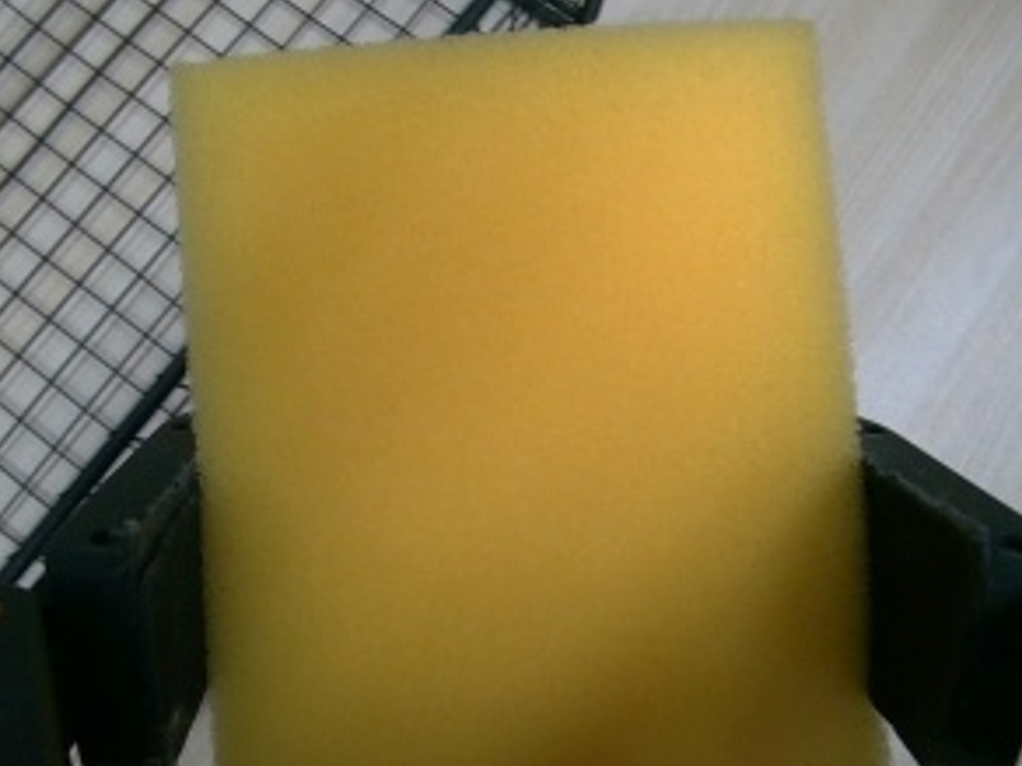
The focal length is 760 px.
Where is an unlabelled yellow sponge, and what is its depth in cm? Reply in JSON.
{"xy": [519, 438], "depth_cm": 7.4}
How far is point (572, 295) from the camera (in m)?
0.07
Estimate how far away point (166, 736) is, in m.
0.07
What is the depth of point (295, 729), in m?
0.08
